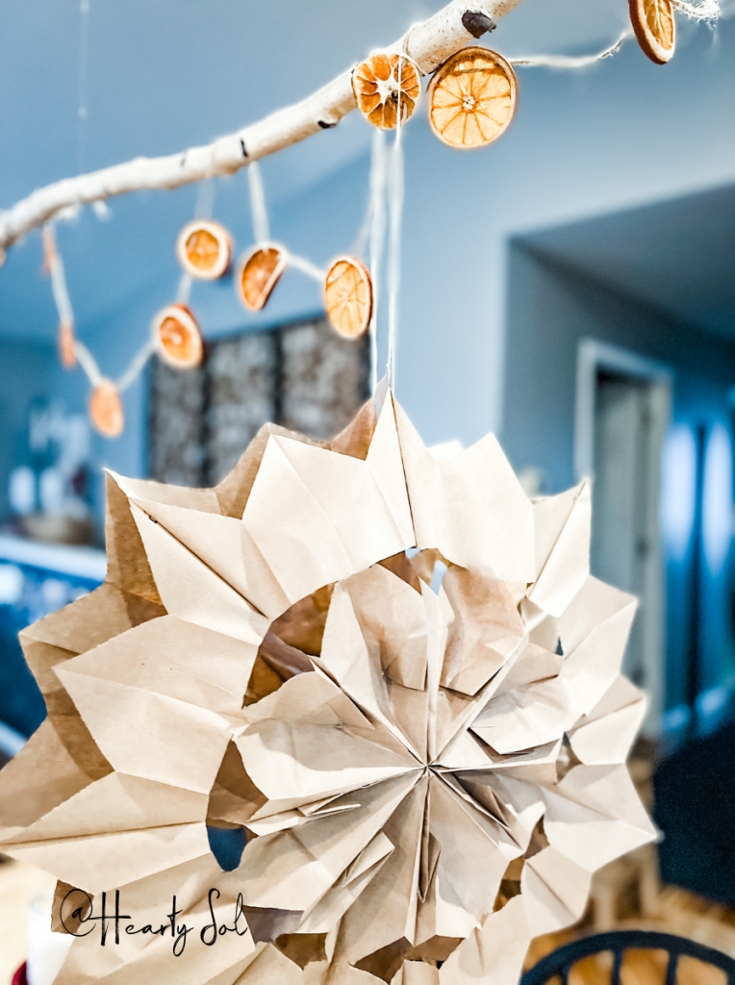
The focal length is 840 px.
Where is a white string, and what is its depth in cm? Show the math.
Location: (396, 230)
Edges: (391, 386), (399, 55)
Apparent size = sqrt((399 - 391)**2 + (386 - 55)**2) = 331 px
Real size ~ 27.4 cm
Depth = focal length * real size / apparent size = 840 * 27.4 / 331 = 69.5 cm
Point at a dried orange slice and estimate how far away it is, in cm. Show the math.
Location: (472, 97)
Edges: (455, 146), (488, 49)
Apparent size = sqrt((488 - 455)**2 + (146 - 49)**2) = 102 px
Real size ~ 7.3 cm
Depth = focal length * real size / apparent size = 840 * 7.3 / 102 = 60.1 cm
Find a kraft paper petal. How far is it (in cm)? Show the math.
Location: (222, 552)
Edges: (132, 499), (288, 606)
Apparent size = sqrt((288 - 132)**2 + (606 - 499)**2) = 189 px
Real size ~ 11.2 cm
Depth = focal length * real size / apparent size = 840 * 11.2 / 189 = 49.8 cm
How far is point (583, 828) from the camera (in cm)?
59.3
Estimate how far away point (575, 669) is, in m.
0.59
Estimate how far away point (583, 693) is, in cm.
58.2
